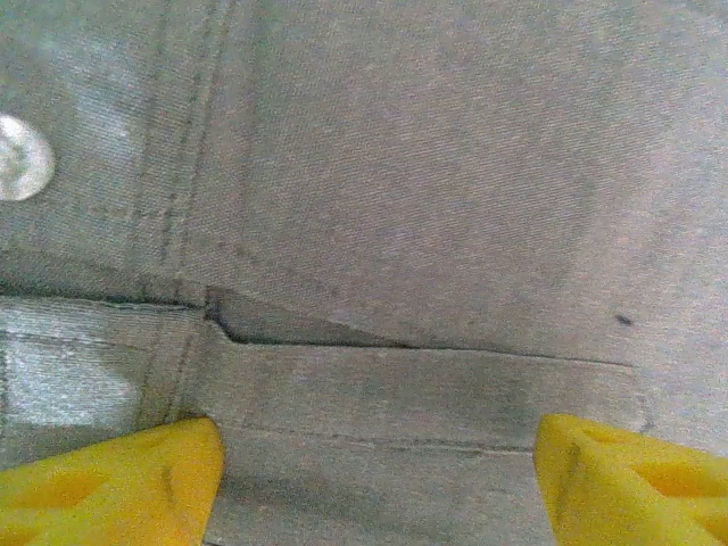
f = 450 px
Q1. My fingers need to get to the white button. Left or right, up or down, forward or back, by how much each?
A1. left by 5.4 cm, up by 5.9 cm, forward by 0.0 cm

